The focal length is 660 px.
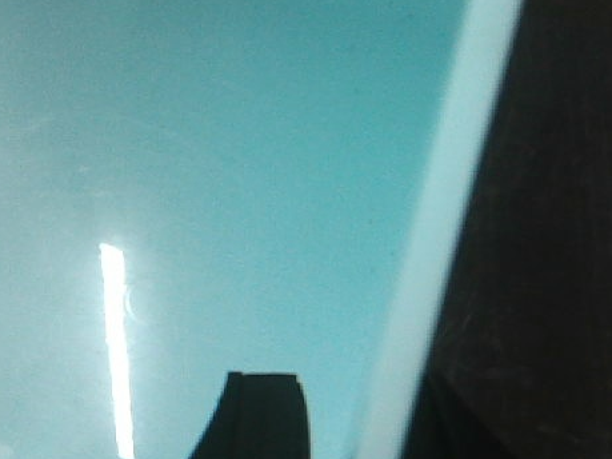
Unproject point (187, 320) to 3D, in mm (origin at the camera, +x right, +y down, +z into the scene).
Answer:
(-36, 28, 202)

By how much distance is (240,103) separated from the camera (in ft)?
0.65

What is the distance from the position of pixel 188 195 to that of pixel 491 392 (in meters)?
0.12

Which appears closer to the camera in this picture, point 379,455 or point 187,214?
point 379,455

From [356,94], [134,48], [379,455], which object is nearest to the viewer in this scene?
[379,455]

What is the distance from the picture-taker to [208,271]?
20.1 centimetres

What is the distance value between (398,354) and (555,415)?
2.15 inches

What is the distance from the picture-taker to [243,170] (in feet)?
0.66

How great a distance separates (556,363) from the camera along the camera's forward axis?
213mm

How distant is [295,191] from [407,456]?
128 mm

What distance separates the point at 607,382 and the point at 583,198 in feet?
0.20

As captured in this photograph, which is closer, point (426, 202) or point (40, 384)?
point (40, 384)

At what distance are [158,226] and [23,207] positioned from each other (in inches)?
1.66

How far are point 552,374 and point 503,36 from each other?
0.11 metres

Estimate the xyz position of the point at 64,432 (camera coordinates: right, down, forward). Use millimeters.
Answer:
(-73, 62, 203)

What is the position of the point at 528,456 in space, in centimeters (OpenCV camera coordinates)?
(7.3, 7.5, 21.5)

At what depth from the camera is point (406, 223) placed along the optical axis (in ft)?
0.74

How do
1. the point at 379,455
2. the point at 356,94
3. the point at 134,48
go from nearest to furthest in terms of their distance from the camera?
the point at 379,455, the point at 134,48, the point at 356,94

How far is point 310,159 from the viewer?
0.686 ft

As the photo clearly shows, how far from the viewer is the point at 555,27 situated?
0.21 meters

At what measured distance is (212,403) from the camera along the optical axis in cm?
20.8

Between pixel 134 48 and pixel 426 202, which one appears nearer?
pixel 134 48

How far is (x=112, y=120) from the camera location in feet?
0.65
